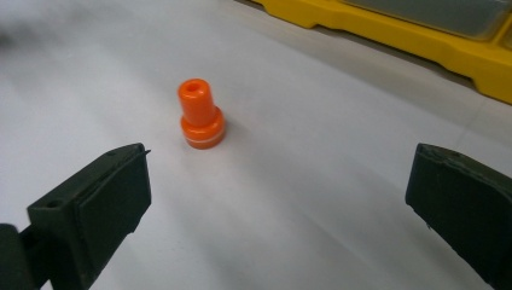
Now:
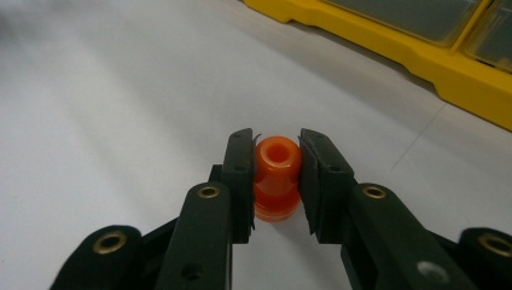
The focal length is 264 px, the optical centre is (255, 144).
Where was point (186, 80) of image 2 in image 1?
[217, 81]
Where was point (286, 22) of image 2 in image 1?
[311, 27]
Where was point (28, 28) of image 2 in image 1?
[51, 37]
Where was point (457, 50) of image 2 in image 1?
[497, 43]
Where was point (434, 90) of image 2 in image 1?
[472, 85]
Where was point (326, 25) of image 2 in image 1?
[355, 28]
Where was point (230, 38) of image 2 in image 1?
[256, 42]
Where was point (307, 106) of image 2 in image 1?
[345, 104]
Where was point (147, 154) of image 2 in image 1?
[185, 152]
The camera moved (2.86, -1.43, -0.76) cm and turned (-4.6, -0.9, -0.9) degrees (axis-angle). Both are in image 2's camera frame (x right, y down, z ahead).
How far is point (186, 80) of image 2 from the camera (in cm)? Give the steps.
Match in image 1: (217, 81)
Lens distortion: small
With the camera's turn undone = (217, 81) rotated by (4.6, 0.9, 0.9) degrees = (222, 58)
Disparity in x = 222 - 186 = 36 px
Pixels from centre = 222 - 255 = -33 px
Depth = (focal length * move right - pixels from centre * move ahead) / disparity = (264 * 2.86 - (-33) * (-0.76)) / 36 = (755.04 - 25.08) / 36 = 729.96 / 36 = 20.3 cm
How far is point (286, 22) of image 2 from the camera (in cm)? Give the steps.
Match in image 1: (311, 27)
Lens distortion: small
With the camera's turn undone = (311, 27) rotated by (4.6, 0.9, 0.9) degrees = (320, 1)
Disparity in x = 320 - 286 = 34 px
Pixels from centre = 320 - 255 = 65 px
Depth = (focal length * move right - pixels from centre * move ahead) / disparity = (264 * 2.86 - 65 * (-0.76)) / 34 = (755.04 - (-49.4)) / 34 = 804.44 / 34 = 23.7 cm
